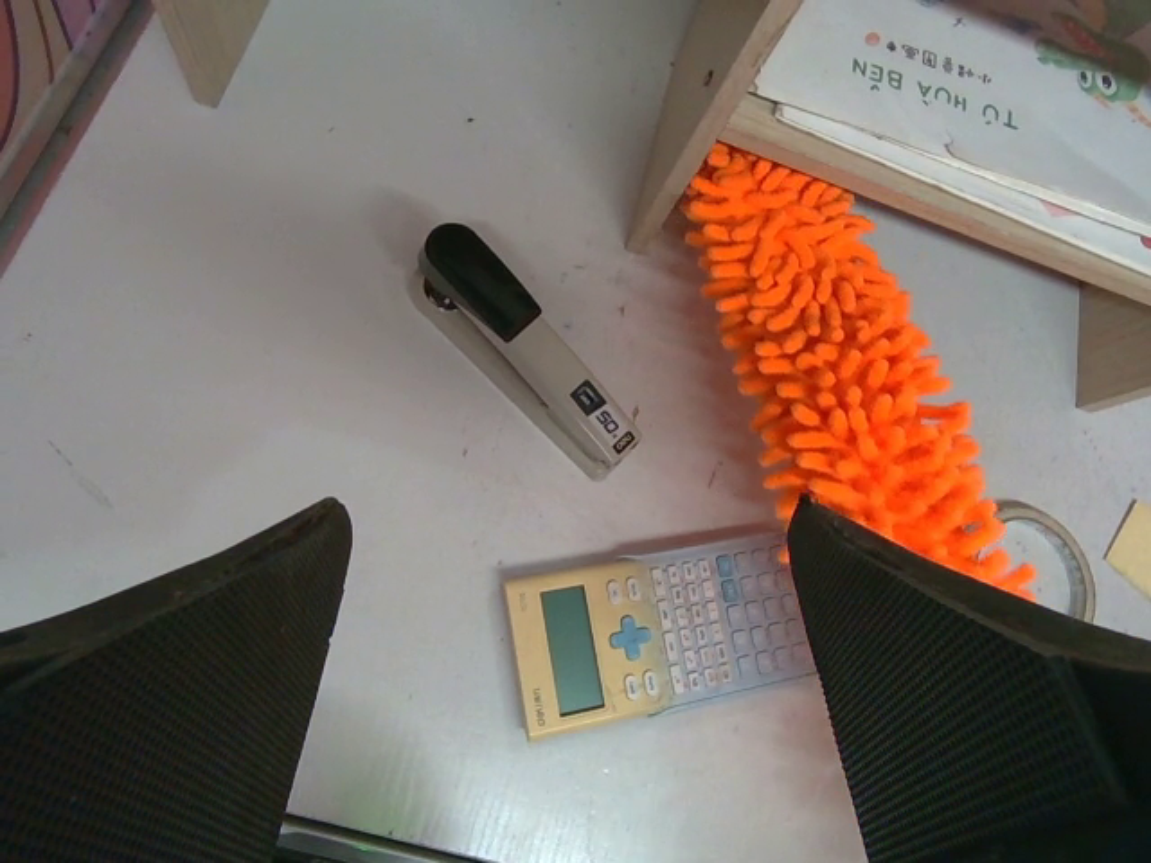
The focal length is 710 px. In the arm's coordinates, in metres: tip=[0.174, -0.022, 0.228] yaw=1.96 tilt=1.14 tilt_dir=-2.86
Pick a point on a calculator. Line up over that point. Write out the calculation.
Calculator: pixel (644, 633)
Going straight down, the gripper lands at: (472, 572)
Error right in the picture ≈ 0.085 m
Error up in the picture ≈ -0.030 m
Picture right, in the arm's axes = (cos(yaw), sin(yaw)) = (cos(1.96), sin(1.96)) = (-0.379, 0.925)
Picture up, in the arm's axes = (-sin(yaw), cos(yaw)) = (-0.925, -0.379)
Move = error right × picture right + error up × picture up = 0.085 × (-0.379, 0.925) + (-0.030) × (-0.925, -0.379) = (-0.004, 0.090) m
Goal = tip + move = (0.174, -0.022) + (-0.004, 0.090) = (0.170, 0.068) m
Length of the move = √((-0.004)² + 0.090²) = 0.090 m
Lined up before moving (within 0.02 m)? 0.090 ≥ 0.02, so no
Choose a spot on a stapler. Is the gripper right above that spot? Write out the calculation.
Stapler: pixel (470, 295)
Going straight down, the gripper lands at: (472, 572)
Error right in the picture ≈ -0.011 m
Error up in the picture ≈ 0.127 m
Picture right, in the arm's axes = (cos(yaw), sin(yaw)) = (cos(1.96), sin(1.96)) = (-0.379, 0.925)
Picture up, in the arm's axes = (-sin(yaw), cos(yaw)) = (-0.925, -0.379)
Move = error right × picture right + error up × picture up = -0.011 × (-0.379, 0.925) + 0.127 × (-0.925, -0.379) = (-0.113, -0.058) m
Goal = tip + move = (0.174, -0.022) + (-0.113, -0.058) = (0.061, -0.080) m
Length of the move = √((-0.113)² + (-0.058)²) = 0.127 m
Lined up (within 0.02 m)? 0.127 ≥ 0.02, so no
